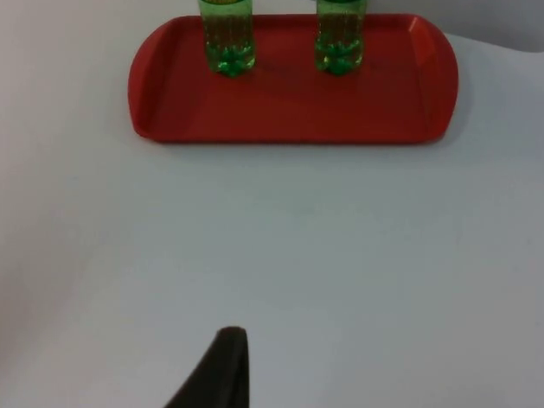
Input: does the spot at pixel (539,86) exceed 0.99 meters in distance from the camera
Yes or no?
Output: No
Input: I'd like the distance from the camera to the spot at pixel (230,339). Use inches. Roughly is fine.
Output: About 4 inches
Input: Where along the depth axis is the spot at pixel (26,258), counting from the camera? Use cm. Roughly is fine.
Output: About 50 centimeters
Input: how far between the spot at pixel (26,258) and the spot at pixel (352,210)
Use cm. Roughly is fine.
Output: About 31 centimeters
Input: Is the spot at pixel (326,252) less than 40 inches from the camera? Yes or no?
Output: Yes
